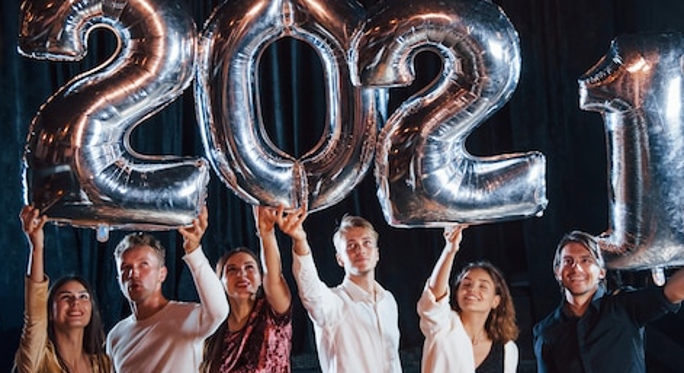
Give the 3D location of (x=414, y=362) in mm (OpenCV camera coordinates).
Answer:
(374, 905, 6534)

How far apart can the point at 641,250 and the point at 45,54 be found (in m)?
1.74

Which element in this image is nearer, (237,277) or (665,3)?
(237,277)

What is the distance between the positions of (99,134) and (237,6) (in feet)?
1.65

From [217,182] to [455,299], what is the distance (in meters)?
2.76

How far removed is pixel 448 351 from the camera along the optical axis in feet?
13.4

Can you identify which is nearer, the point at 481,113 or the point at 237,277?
the point at 481,113

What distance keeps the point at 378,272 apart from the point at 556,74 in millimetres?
1404

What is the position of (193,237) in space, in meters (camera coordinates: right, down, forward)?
(-0.46, 0.16, 3.94)

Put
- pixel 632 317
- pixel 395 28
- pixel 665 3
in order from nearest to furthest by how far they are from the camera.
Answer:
pixel 395 28
pixel 632 317
pixel 665 3

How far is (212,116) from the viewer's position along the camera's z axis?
3430 millimetres

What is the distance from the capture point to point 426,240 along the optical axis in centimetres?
674

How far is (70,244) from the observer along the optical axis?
675 cm

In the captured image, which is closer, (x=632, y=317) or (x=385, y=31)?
(x=385, y=31)

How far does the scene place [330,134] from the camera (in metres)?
3.58

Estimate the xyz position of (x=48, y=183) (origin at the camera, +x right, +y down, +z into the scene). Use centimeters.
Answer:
(-77, -1, 334)

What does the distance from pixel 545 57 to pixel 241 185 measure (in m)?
3.41

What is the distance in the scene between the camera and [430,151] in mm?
3367

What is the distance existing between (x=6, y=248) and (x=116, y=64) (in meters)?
3.50

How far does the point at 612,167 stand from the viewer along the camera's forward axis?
3.65m

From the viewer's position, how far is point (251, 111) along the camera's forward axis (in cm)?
346

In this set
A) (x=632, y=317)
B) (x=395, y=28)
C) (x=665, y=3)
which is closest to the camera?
(x=395, y=28)

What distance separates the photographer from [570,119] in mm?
6622
